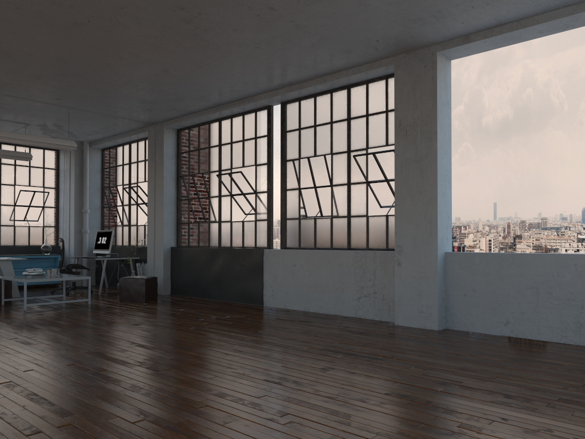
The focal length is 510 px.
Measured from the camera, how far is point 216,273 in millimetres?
8674

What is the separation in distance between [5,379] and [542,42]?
32794mm

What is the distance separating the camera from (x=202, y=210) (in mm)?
9375

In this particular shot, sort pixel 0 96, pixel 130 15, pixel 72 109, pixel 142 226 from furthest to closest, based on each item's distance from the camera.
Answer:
pixel 142 226
pixel 72 109
pixel 0 96
pixel 130 15

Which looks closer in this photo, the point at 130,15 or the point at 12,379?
the point at 12,379

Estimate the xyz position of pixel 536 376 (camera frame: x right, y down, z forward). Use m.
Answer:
(1.82, 1.06, 3.76)

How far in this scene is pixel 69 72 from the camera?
22.2ft

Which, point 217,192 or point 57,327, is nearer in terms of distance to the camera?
point 57,327

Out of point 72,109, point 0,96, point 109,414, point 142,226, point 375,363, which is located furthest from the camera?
point 142,226

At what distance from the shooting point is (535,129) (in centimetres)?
2965

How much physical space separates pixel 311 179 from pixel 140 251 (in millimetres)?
4672

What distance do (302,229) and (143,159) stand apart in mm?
4752

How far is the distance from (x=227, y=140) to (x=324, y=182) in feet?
7.79

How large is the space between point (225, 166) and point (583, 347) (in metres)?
6.05

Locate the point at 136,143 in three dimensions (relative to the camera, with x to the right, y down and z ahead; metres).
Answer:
(-3.33, -1.92, 10.85)

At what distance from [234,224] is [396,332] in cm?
390

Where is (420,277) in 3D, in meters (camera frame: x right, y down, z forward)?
(1.49, 0.51, 5.89)

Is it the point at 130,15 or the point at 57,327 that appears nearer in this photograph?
the point at 130,15

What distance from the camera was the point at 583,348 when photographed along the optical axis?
4.75 m

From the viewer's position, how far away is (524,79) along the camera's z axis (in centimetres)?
3032

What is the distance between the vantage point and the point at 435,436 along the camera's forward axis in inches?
103

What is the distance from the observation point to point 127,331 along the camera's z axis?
18.5ft

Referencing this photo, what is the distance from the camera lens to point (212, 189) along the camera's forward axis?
9.06 metres
